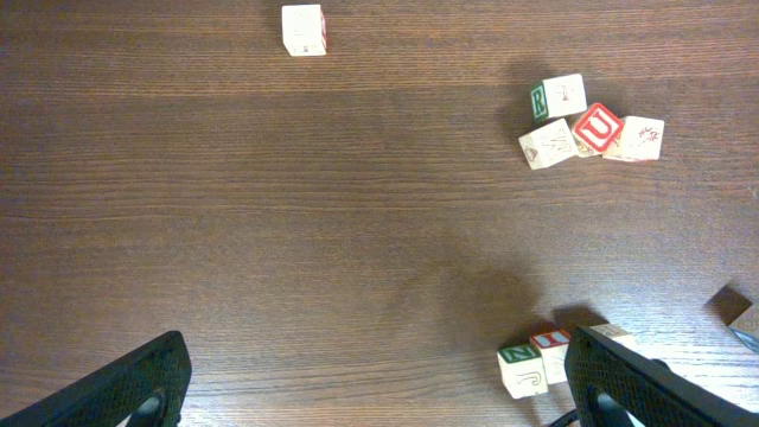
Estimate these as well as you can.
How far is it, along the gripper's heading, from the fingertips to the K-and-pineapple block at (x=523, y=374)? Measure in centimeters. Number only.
15.2
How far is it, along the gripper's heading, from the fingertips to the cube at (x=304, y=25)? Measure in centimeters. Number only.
26.5
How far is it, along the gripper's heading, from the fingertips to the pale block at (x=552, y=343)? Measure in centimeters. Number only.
17.1
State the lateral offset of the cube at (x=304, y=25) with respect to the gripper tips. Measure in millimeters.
left by 60
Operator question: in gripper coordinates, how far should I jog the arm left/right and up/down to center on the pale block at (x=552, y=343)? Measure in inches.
right by 5.7, then down by 6.6
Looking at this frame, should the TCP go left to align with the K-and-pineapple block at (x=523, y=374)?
nope
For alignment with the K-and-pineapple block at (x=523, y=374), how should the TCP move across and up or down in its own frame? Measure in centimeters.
right by 11.7, then down by 18.1
